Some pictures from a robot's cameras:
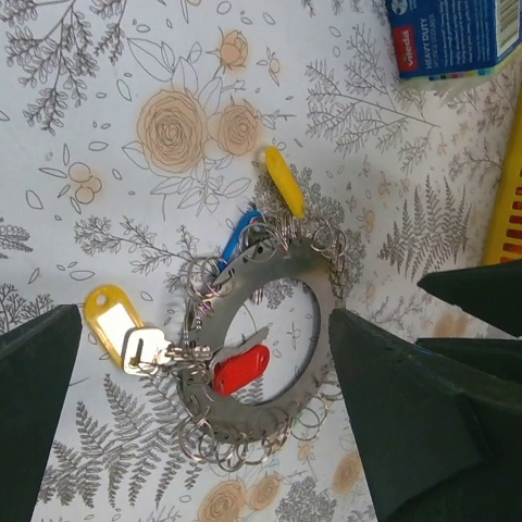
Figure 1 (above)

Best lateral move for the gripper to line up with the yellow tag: left.
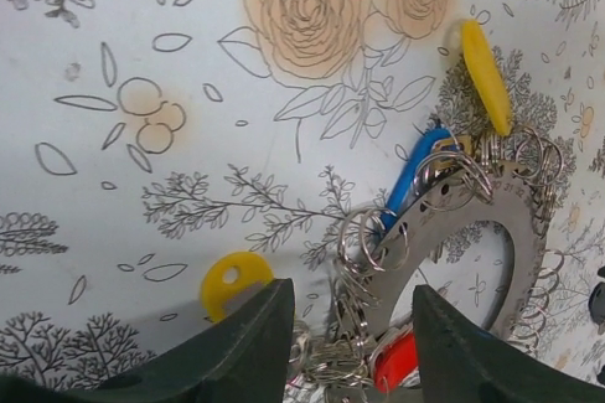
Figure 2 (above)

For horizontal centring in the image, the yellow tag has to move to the left.
